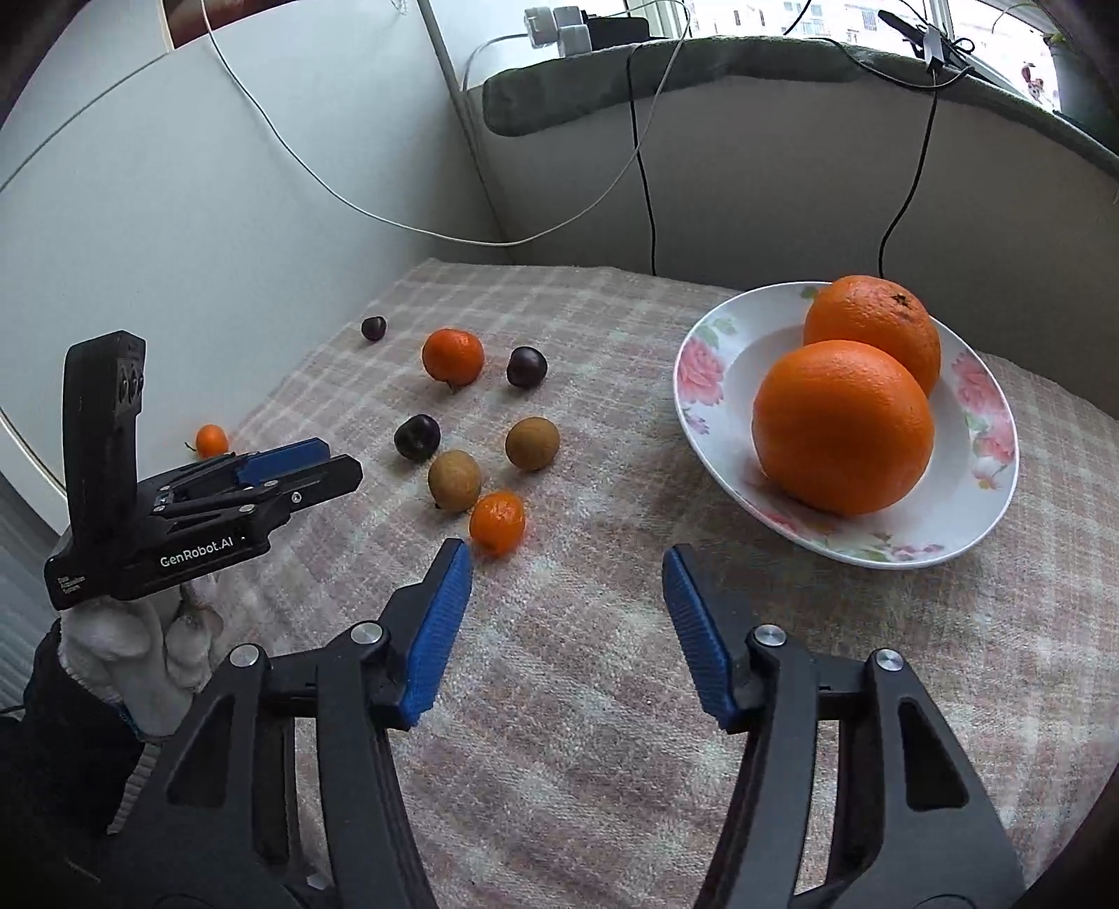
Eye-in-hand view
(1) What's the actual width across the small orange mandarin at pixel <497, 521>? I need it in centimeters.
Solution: It's about 2.5cm across.
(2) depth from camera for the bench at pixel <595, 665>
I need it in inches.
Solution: Roughly 5.6in from the viewpoint.
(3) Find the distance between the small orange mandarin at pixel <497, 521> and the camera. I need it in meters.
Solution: 0.178m.
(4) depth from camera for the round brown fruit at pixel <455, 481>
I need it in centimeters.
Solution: The depth is 19.7cm.
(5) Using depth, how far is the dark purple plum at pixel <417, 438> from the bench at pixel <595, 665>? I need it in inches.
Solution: Just about 6.1in.
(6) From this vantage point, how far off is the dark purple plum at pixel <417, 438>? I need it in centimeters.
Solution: 23.3cm or so.
